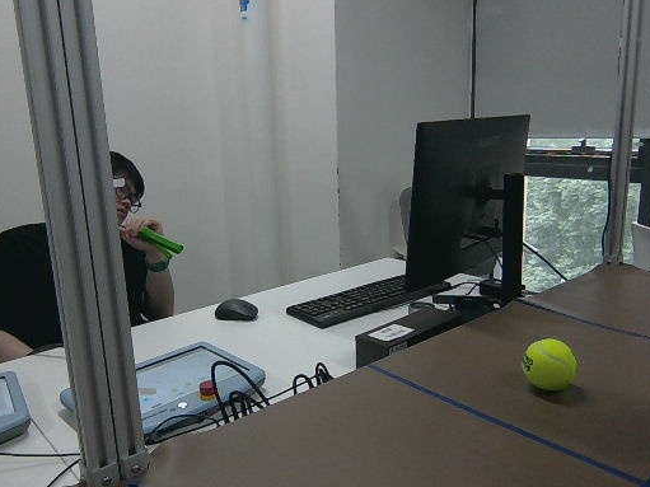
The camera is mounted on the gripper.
viewer distance to the spot at (24,249) ... 1.53 metres
the spot at (481,143) camera range ... 1.24 metres
estimated depth of the spot at (3,131) ... 2.22 metres
range to the spot at (330,27) ... 2.41 metres
the spot at (328,37) camera distance ... 2.42 metres
the spot at (165,93) depth estimate ... 2.63 metres
d(the spot at (330,27), the spot at (368,355)) ... 1.71 metres
direct distance the spot at (328,37)–the spot at (24,249) ... 1.47 metres
